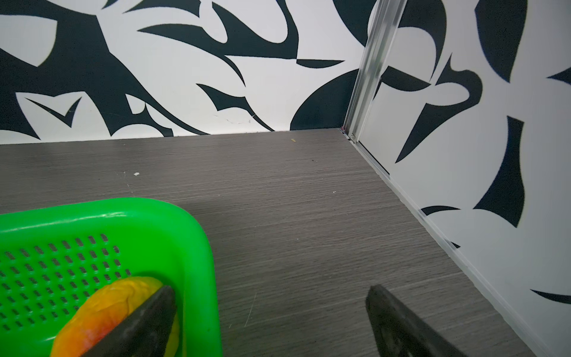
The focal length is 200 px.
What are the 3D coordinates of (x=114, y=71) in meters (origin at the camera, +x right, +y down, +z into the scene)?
(-0.299, -0.186, 0.369)

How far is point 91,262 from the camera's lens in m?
0.147

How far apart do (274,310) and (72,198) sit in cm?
31.2

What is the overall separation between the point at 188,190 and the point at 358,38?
429 mm

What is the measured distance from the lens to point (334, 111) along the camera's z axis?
491 millimetres

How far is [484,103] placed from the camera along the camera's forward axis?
0.830ft

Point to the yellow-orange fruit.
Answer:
[108, 305]

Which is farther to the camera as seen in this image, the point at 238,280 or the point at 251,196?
the point at 251,196

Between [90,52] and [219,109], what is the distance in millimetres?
227

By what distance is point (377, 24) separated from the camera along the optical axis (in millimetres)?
379

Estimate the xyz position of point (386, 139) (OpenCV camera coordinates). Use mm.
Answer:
(231, -79, 416)

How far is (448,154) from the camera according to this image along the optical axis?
300 mm

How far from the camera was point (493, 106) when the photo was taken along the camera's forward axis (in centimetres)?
24.5

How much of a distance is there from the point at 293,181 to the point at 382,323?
0.824 ft

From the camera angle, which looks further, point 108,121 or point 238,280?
point 108,121

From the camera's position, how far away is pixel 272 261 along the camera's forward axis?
0.728 ft

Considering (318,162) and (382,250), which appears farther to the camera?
(318,162)

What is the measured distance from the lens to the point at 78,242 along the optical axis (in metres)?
0.144
